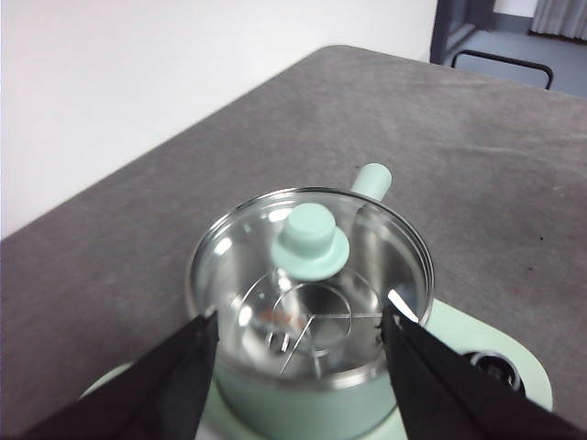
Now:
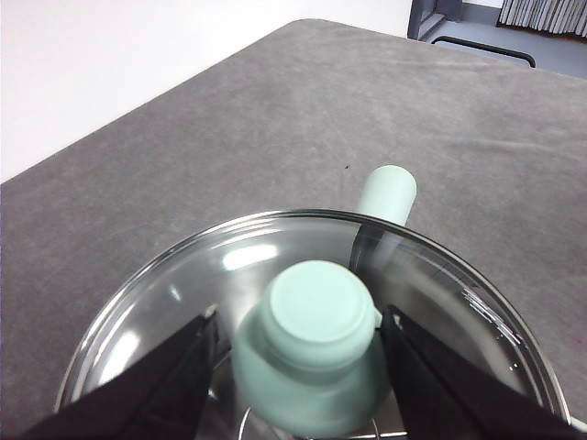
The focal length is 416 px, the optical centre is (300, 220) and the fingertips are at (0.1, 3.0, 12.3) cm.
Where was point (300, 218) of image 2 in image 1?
[311, 196]
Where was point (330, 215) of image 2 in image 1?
[328, 191]
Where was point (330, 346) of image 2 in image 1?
[314, 234]
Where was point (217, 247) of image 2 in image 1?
[266, 208]
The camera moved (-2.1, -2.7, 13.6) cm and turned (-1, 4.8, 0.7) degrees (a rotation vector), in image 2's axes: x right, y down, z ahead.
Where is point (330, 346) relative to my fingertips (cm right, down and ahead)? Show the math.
In image 1: (314, 234)
Lens distortion: small
Corrected for the turn = (314, 234) rotated by (1, -4.8, -0.7) degrees = (279, 227)
Parallax in y = 227 - 346 = -119 px
Pixels from centre = 227 - 220 = 7 px
Depth = (focal length * move down - pixels from centre * move ahead) / parallax = (416 * (-2.7) - 7 * 13.6) / (-119) = (-1123.2 - 95.2) / (-119) = -1218.4 / (-119) = 10.2 cm
Right of the camera = (x - centre x) * depth / focal length = (330 - 300) * 10.2 / 416 = 0.7 cm
Down from the camera = (y - centre y) * depth / focal length = (346 - 220) * 10.2 / 416 = 3.1 cm
Offset = (right, down, depth) - fingertips = (0.7, 3.1, 10.2) - (0.1, 3.0, 12.3) = (0.6, 0.1, -2.1) cm
Between the fingers? yes
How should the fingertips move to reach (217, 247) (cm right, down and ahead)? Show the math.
In image 1: (266, 208)
Lens distortion: small
Corrected for the turn = (266, 208) rotated by (1, -4.8, -0.7) degrees = (230, 201)
Parallax in y = 201 - 247 = -46 px
Pixels from centre = 201 - 220 = -19 px
Depth = (focal length * move down - pixels from centre * move ahead) / parallax = (416 * (-2.7) - (-19) * 13.6) / (-46) = (-1123.2 - (-258.4)) / (-46) = -864.8 / (-46) = 18.8 cm
Right of the camera = (x - centre x) * depth / focal length = (217 - 300) * 18.8 / 416 = -3.8 cm
Down from the camera = (y - centre y) * depth / focal length = (247 - 220) * 18.8 / 416 = 1.2 cm
Offset = (right, down, depth) - fingertips = (-3.8, 1.2, 18.8) - (0.1, 3.0, 12.3) = (-3.9, -1.8, 6.5) cm
Between the fingers? no
